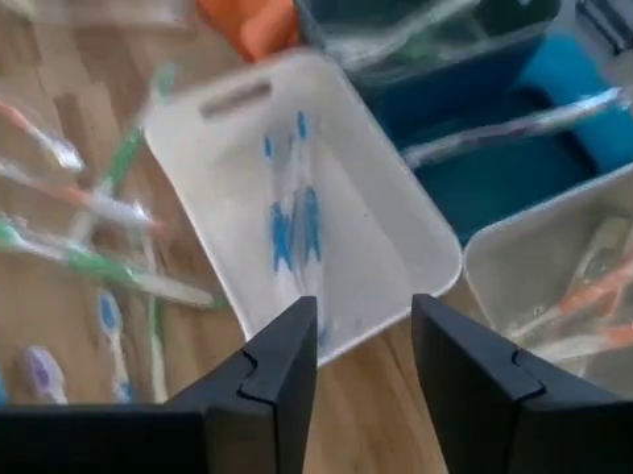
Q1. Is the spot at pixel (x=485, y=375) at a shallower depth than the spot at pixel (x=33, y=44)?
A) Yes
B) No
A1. A) Yes

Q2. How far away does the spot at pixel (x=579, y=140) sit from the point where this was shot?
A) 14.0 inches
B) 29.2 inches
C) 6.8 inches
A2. A) 14.0 inches

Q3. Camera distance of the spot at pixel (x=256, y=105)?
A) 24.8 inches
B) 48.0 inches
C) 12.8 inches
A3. C) 12.8 inches

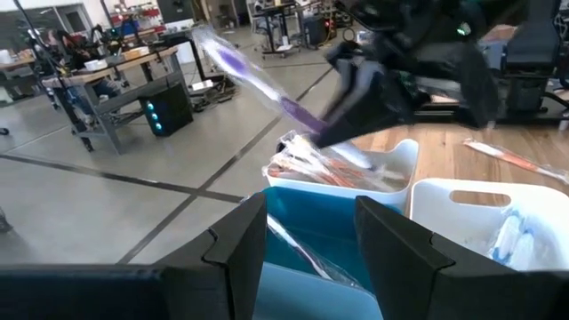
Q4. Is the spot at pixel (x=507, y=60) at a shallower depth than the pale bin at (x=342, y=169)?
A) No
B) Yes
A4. A) No

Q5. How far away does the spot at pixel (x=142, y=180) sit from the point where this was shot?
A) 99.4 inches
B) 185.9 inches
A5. A) 99.4 inches

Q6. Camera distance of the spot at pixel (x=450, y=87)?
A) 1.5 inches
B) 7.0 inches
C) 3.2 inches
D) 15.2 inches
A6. B) 7.0 inches

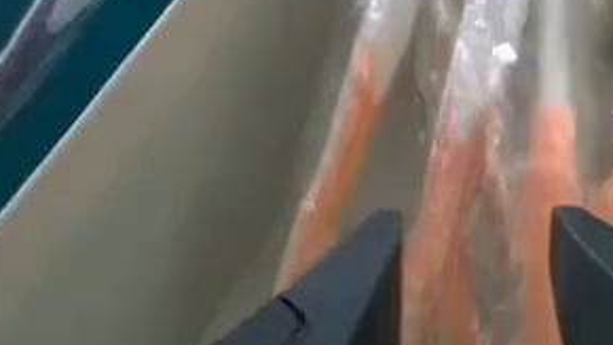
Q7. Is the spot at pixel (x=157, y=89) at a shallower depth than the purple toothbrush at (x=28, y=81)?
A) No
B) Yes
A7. B) Yes

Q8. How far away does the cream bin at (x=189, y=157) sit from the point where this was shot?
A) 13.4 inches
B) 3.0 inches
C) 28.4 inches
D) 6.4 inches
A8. D) 6.4 inches

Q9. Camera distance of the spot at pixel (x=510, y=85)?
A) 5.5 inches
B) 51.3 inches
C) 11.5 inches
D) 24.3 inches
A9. A) 5.5 inches

